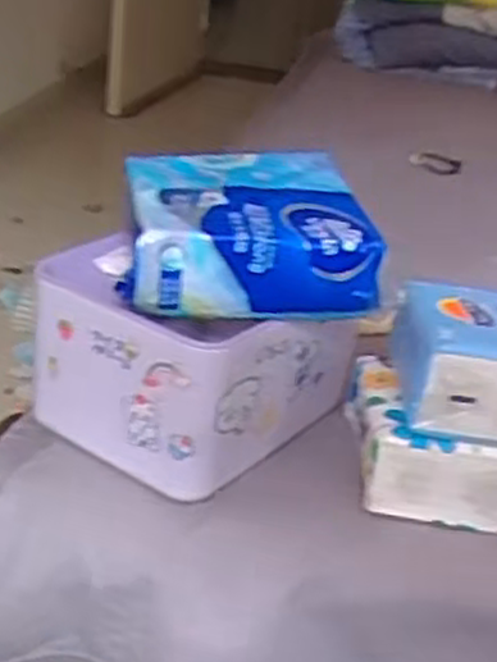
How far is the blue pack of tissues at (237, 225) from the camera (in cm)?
64.5
